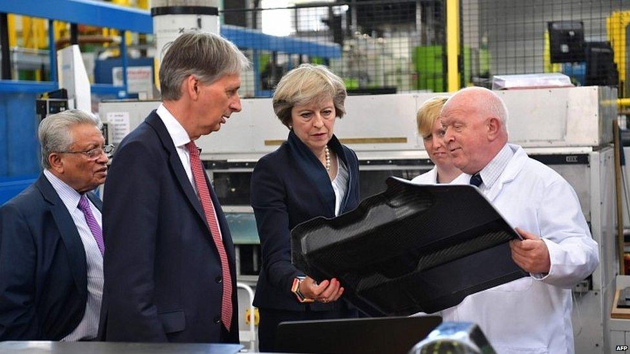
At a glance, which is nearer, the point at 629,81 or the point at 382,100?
the point at 382,100

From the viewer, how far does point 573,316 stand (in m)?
4.46

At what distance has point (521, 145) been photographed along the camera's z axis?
15.4 ft

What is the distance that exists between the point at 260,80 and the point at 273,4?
2241mm

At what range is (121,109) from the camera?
539cm

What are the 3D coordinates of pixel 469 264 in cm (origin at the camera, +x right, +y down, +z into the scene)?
(41, 23, 237)

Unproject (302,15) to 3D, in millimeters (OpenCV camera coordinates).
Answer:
(-102, -1318, 7211)

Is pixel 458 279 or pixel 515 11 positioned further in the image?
pixel 515 11

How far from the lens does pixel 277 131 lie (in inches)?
200

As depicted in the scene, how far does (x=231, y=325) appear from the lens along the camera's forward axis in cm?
268

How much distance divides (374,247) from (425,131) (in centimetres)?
165

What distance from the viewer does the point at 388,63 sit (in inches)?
361

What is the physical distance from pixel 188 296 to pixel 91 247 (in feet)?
2.62

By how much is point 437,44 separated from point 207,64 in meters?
5.50

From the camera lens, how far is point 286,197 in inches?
124

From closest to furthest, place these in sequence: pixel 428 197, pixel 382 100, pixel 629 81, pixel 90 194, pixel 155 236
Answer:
pixel 428 197 → pixel 155 236 → pixel 90 194 → pixel 382 100 → pixel 629 81

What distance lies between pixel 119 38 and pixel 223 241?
10818 millimetres

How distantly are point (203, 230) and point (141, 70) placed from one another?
195 inches

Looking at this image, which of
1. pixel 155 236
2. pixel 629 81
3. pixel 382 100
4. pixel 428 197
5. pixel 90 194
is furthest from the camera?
pixel 629 81

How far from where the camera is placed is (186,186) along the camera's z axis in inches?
99.7

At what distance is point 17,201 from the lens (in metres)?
3.06

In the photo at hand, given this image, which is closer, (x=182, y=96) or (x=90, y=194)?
(x=182, y=96)

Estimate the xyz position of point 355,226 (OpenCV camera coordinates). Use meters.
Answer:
(0.10, 0.12, 2.13)
